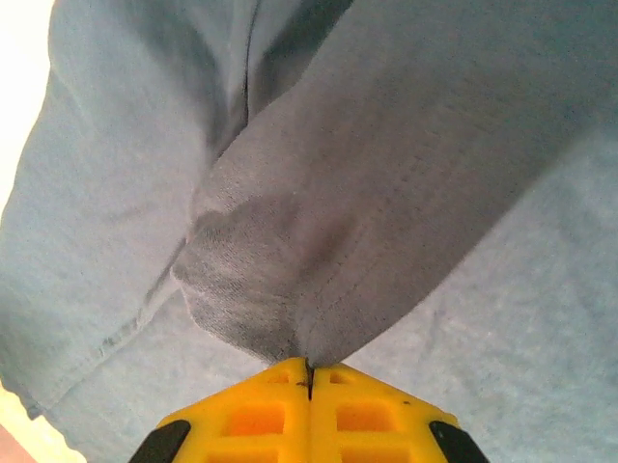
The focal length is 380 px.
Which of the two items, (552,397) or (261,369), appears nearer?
(552,397)

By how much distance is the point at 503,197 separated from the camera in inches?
4.05

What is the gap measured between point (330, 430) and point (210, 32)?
11.6 cm

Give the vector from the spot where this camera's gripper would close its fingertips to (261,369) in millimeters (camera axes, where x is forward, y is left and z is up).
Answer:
(100, 25, -33)

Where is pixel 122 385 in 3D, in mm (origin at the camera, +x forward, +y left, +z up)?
(287, 143, -114)

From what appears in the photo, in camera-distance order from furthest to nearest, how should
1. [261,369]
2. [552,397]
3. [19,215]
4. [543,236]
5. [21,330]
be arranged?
[21,330]
[19,215]
[261,369]
[552,397]
[543,236]

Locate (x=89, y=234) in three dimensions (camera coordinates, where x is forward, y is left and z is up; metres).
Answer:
(0.206, 0.120, 0.000)

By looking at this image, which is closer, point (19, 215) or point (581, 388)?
point (581, 388)

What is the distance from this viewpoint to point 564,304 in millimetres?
109

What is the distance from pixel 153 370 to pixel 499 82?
0.253m

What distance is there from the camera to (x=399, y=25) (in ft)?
0.309

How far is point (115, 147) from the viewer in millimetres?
163

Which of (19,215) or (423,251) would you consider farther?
(19,215)

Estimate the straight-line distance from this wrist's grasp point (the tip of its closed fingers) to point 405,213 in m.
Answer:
0.054

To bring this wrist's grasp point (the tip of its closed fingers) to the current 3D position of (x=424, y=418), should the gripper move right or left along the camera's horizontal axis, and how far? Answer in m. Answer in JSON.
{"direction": "right", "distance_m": 0.019}

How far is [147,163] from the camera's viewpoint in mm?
159

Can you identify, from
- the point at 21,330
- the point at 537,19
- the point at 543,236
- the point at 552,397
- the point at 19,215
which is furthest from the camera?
the point at 21,330

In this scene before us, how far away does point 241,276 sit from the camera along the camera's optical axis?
5.04 inches

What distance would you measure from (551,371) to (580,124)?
3.09 inches

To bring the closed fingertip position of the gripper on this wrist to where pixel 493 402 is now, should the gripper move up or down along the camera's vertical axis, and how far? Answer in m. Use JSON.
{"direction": "down", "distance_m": 0.026}

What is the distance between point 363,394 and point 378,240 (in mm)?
55

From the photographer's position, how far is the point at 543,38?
0.274ft

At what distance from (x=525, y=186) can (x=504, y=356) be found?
60 millimetres

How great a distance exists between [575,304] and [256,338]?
0.098 meters

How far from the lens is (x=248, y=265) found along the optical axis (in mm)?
127

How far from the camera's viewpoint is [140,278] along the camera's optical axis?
0.666 ft

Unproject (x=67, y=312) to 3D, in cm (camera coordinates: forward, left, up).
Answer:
(26.8, 17.3, -5.5)
